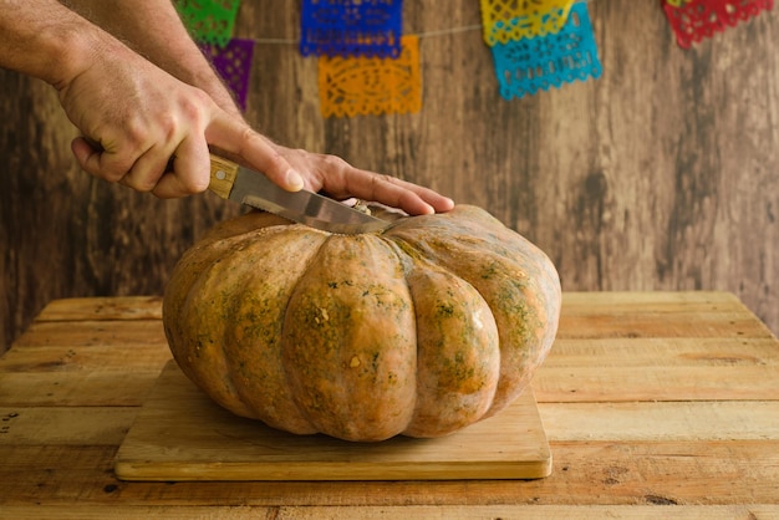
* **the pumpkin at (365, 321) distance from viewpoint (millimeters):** 948
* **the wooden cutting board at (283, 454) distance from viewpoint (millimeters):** 1005
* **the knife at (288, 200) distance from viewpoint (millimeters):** 1076
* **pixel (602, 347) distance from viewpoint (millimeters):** 1247
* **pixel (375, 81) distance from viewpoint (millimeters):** 1593
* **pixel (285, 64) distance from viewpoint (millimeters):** 1593
